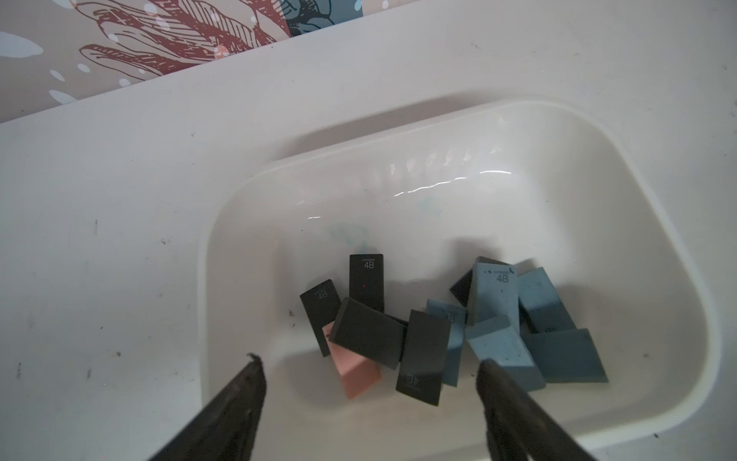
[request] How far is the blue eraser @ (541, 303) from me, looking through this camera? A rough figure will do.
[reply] 17 centimetres
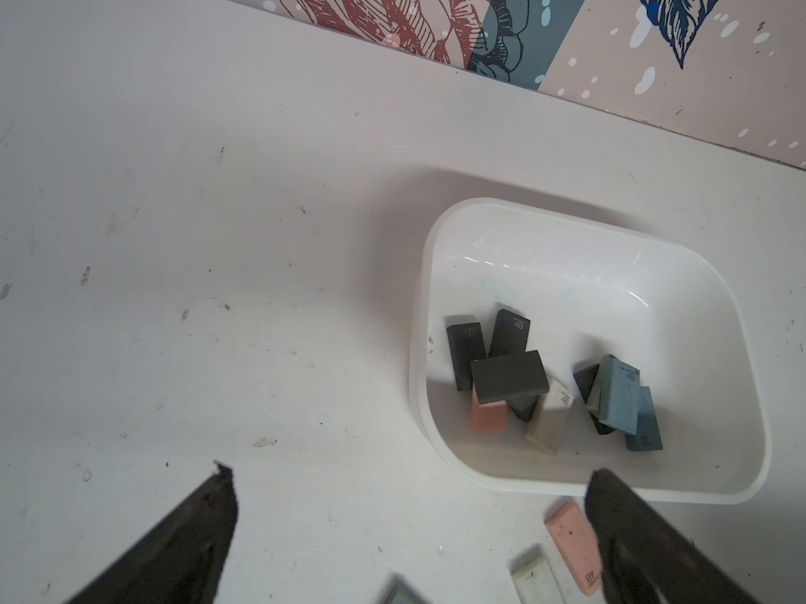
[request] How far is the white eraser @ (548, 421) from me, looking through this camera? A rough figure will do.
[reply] 26 centimetres
